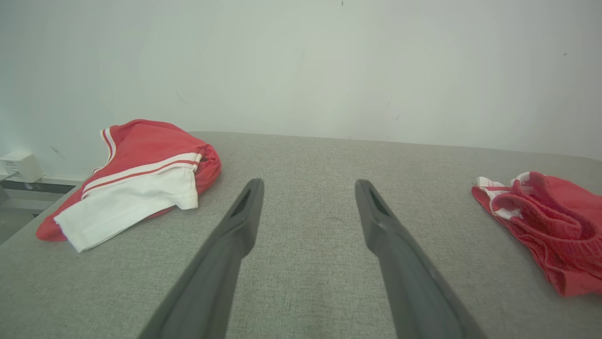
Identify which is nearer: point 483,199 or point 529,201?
point 529,201

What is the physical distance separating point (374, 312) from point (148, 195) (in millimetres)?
244

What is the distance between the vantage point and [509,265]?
21.2 cm

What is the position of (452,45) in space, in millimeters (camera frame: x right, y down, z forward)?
(357, -310, 519)

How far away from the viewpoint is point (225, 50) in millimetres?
537

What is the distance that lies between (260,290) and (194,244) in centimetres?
8.3

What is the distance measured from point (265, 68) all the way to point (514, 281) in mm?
582

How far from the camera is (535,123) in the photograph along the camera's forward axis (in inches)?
23.66

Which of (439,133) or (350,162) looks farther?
(439,133)

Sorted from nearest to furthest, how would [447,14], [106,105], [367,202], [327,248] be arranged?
[367,202]
[327,248]
[447,14]
[106,105]

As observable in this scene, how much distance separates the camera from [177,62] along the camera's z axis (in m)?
0.55

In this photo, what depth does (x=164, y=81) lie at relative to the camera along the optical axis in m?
0.58

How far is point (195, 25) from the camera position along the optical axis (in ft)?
1.68

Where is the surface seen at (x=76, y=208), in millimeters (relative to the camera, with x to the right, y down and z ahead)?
(-222, 30, 217)

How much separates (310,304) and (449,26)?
64.1 cm

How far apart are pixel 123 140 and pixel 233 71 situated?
0.33m

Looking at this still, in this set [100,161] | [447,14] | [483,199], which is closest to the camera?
[483,199]

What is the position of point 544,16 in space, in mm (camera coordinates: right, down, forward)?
(564, -372, 480)

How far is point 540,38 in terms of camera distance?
1.646ft

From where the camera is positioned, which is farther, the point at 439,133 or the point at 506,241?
the point at 439,133

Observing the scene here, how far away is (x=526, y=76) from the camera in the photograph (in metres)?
0.55

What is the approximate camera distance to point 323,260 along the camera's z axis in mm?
210

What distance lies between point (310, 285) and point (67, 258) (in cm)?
23.3
